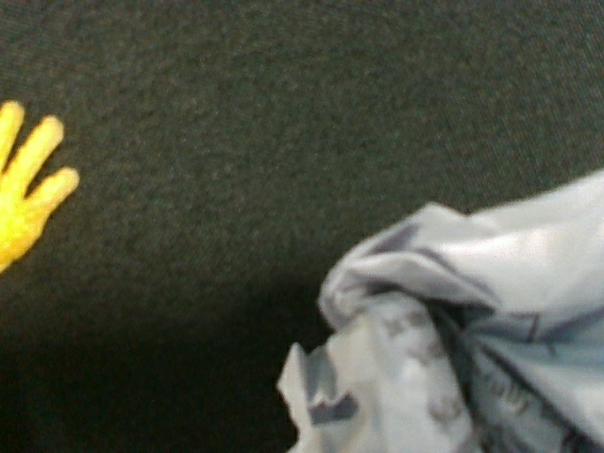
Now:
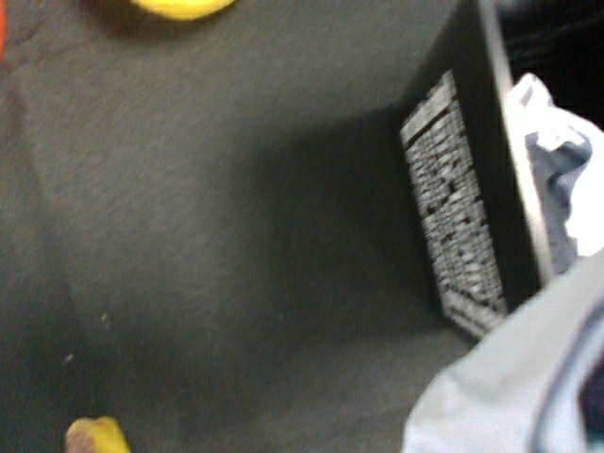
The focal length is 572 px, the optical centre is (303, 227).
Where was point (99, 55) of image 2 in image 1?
out of view
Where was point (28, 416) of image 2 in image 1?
out of view
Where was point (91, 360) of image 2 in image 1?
out of view
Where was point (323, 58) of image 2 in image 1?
out of view
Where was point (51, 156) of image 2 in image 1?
out of view
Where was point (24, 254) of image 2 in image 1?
out of view
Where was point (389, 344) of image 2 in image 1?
out of view
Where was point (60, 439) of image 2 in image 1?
out of view
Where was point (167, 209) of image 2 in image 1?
out of view
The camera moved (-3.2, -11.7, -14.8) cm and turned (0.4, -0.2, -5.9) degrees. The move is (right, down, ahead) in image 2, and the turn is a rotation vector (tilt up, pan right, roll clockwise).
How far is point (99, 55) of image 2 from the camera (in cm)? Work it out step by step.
Match in image 1: out of view, so can't triangulate
Estimated depth ~ 23.6 cm
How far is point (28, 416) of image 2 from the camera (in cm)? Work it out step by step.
Match in image 1: out of view, so can't triangulate
Estimated depth ~ 23.8 cm
